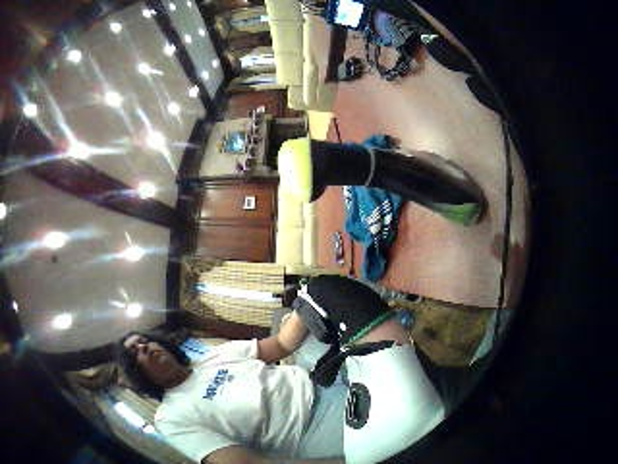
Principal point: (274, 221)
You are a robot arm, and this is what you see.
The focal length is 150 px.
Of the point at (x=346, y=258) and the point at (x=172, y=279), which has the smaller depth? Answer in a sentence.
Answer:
That would be the point at (x=346, y=258).
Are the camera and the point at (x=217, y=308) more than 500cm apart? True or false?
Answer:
false
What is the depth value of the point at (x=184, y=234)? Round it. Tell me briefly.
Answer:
Around 429cm.
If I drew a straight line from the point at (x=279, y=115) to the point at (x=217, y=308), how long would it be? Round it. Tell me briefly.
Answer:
Around 609cm, point to point.
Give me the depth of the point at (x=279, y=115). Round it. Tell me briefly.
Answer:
408cm or so.
